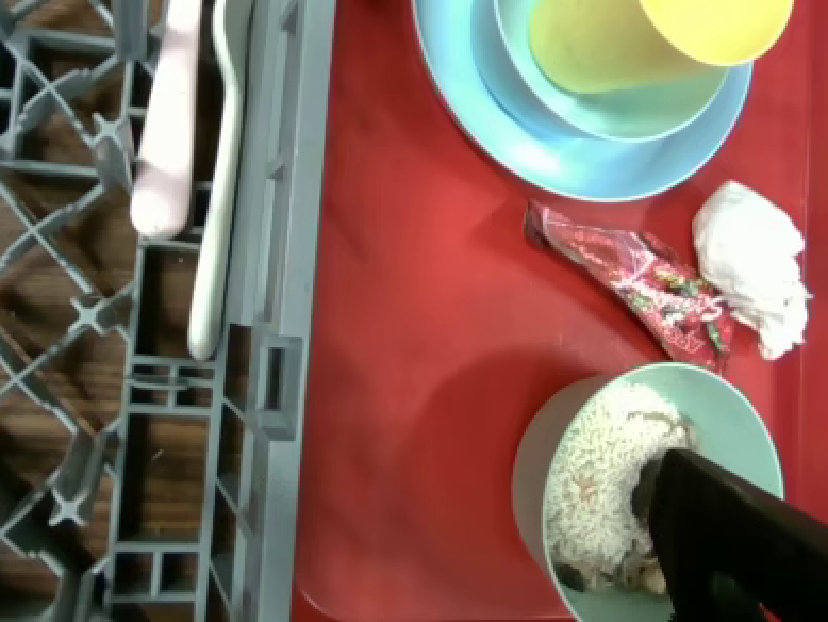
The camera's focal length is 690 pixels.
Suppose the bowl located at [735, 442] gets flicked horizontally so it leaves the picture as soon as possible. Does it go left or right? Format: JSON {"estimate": "right"}
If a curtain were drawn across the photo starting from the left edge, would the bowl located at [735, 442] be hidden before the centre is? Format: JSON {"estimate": "no"}
